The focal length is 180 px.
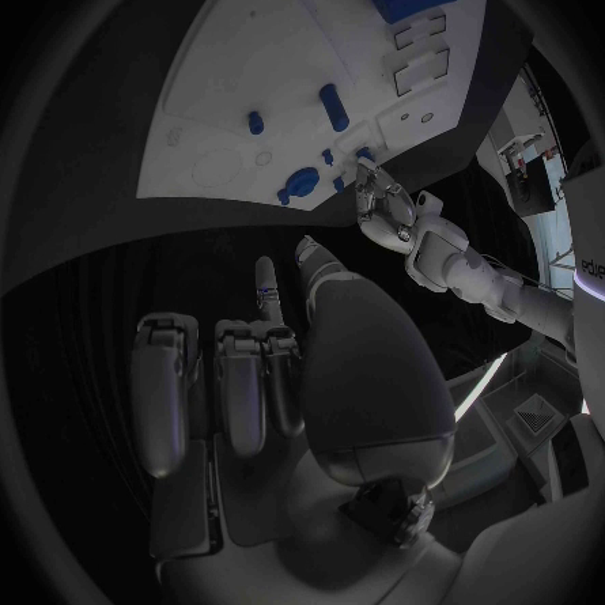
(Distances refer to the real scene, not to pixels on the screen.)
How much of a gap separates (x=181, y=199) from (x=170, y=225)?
0.06 m

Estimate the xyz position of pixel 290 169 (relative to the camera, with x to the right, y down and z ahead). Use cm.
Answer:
(-2.0, -16.8, 25.9)

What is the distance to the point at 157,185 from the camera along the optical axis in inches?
6.13

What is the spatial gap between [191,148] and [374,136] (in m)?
0.26

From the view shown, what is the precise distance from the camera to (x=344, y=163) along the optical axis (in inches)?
11.66

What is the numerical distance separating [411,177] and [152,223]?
25.92 inches

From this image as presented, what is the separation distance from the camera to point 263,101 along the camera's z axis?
0.393ft

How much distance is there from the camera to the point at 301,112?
0.14 meters

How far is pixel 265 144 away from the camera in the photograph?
0.620 ft

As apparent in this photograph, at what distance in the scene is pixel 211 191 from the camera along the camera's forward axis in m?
0.22

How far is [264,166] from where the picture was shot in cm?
22.8

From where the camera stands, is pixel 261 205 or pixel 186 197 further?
pixel 261 205

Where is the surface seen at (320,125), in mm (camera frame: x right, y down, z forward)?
(19, -161, 170)

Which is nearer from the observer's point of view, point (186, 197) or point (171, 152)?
point (171, 152)

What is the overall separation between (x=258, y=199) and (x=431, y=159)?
467 mm

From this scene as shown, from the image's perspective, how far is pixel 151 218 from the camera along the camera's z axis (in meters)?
0.20

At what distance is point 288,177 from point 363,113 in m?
0.14

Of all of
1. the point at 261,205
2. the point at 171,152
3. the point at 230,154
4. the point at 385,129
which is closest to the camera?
the point at 171,152

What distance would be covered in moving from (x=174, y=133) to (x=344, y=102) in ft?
0.59

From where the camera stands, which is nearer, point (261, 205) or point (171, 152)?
point (171, 152)

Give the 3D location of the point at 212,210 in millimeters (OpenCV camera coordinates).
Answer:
(-153, -126, 275)

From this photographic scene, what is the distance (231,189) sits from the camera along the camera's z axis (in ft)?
0.80

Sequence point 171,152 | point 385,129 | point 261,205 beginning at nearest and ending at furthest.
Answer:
point 171,152
point 385,129
point 261,205
